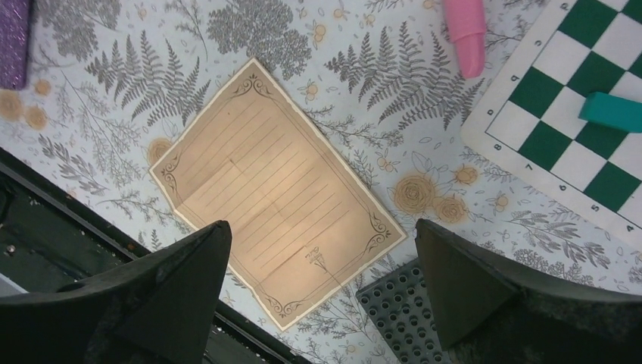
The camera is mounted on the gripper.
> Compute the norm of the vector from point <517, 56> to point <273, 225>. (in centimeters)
around 30.3 cm
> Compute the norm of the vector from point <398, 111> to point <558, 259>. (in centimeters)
around 22.4 cm
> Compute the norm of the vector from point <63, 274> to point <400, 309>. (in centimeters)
around 43.0 cm
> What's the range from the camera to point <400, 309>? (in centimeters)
around 35.5 cm
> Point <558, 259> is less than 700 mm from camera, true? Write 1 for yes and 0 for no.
1
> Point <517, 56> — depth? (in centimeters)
around 31.2 cm
